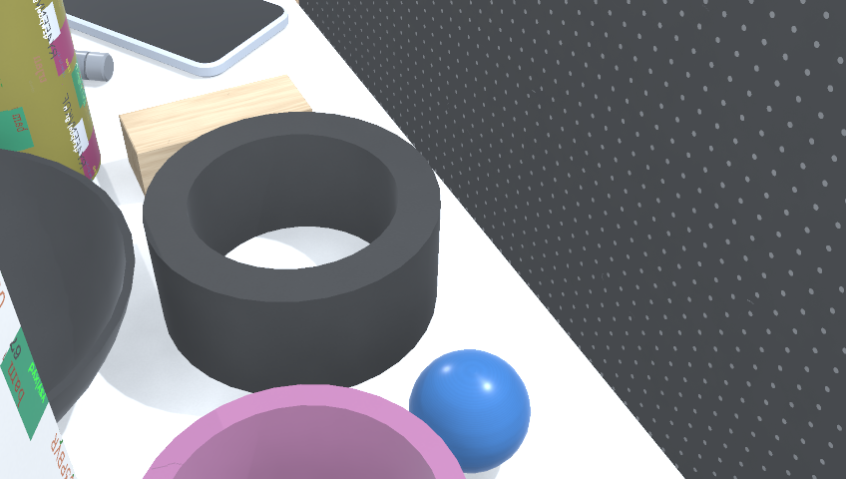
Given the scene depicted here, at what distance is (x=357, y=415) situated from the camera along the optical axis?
28.5 cm

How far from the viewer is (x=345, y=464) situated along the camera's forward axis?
304mm

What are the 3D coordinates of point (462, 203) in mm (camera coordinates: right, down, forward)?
(46, -43, 1159)

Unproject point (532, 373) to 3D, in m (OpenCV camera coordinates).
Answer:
(0.040, 0.049, 0.359)

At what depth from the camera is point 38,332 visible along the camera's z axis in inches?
14.23

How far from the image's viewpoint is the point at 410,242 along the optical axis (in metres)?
0.339

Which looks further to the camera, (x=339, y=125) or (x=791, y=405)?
(x=791, y=405)

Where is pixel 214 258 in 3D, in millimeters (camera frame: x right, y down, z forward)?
(-70, 7, 331)

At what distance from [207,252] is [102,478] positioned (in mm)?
81

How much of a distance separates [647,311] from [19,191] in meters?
0.606

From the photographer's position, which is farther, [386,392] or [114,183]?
[114,183]

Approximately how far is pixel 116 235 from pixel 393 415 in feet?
0.408

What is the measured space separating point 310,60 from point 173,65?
70 mm

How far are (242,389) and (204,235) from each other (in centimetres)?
6.6

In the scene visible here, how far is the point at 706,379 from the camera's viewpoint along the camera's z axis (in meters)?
0.809

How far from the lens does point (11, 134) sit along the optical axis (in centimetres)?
38.3

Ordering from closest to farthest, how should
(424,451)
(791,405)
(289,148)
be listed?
(424,451) → (289,148) → (791,405)

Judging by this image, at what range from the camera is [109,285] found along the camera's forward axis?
344 millimetres

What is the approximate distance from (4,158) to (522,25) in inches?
24.51

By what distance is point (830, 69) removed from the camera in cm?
59.5

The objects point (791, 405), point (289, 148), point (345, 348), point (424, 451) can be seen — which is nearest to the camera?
point (424, 451)

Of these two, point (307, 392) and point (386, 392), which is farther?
point (386, 392)

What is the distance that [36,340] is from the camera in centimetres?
35.9
